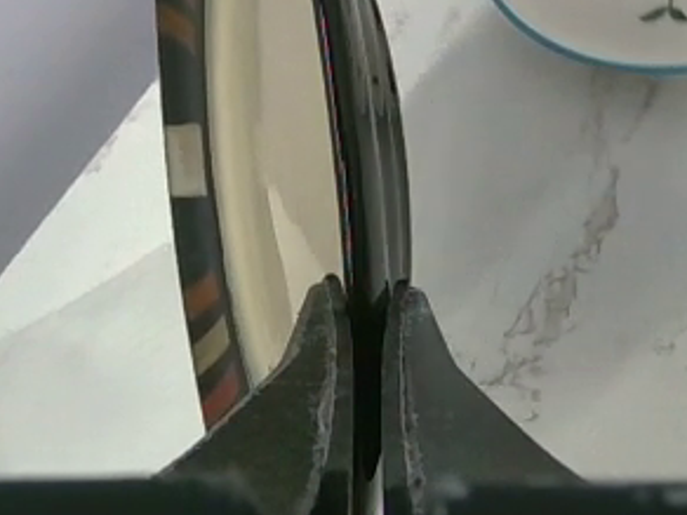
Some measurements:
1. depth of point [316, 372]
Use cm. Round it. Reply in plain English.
The distance from the camera to point [316, 372] is 11 centimetres.
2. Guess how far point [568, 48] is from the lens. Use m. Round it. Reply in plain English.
The z-distance from the camera to point [568, 48] is 0.33 metres.
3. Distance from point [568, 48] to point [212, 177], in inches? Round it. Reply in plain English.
The segment joining point [212, 177] and point [568, 48] has a length of 6 inches.
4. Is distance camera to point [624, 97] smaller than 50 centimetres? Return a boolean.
true
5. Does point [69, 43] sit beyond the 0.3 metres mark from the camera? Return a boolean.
true
